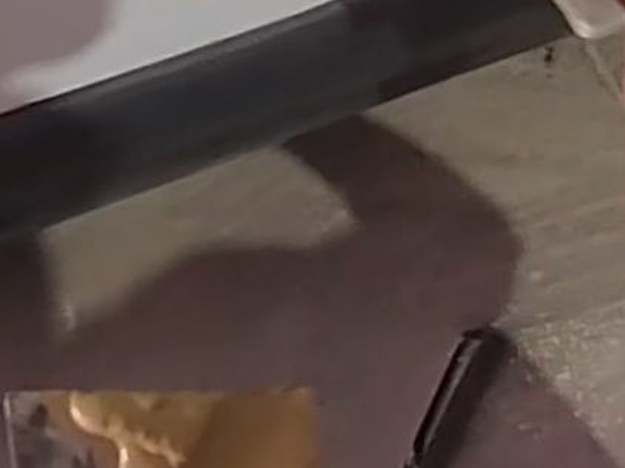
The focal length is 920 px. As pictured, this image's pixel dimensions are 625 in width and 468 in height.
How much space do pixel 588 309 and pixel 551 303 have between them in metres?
0.035

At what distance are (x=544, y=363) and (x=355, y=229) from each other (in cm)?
20.4

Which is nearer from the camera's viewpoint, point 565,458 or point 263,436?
point 263,436

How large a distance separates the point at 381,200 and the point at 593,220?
19.3 centimetres

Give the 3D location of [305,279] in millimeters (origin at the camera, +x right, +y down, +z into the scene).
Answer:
(-6, 40, 823)

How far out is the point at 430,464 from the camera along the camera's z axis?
2.428ft

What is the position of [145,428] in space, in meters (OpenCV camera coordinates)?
(-0.040, 0.048, 0.233)

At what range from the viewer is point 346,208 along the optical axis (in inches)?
33.04

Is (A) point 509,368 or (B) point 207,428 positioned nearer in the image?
(B) point 207,428

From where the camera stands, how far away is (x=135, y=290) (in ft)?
2.707

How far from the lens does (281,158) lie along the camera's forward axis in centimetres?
86.5

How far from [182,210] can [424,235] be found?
219 mm

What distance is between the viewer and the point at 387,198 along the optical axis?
83.7cm

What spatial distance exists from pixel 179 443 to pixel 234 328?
0.583 meters

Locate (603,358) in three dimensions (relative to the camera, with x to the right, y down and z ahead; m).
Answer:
(0.252, 0.108, 0.781)

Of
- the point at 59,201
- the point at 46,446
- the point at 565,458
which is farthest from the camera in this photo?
the point at 565,458

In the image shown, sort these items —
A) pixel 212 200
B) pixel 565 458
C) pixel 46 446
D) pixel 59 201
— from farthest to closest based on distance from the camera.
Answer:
pixel 212 200
pixel 565 458
pixel 59 201
pixel 46 446

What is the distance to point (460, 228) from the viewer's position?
81.4 cm

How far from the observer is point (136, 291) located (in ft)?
2.708

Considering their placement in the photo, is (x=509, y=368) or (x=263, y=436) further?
(x=509, y=368)

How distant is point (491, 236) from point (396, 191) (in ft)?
0.316

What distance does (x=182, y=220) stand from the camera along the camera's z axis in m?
0.836

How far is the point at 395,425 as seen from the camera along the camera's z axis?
78.6 centimetres
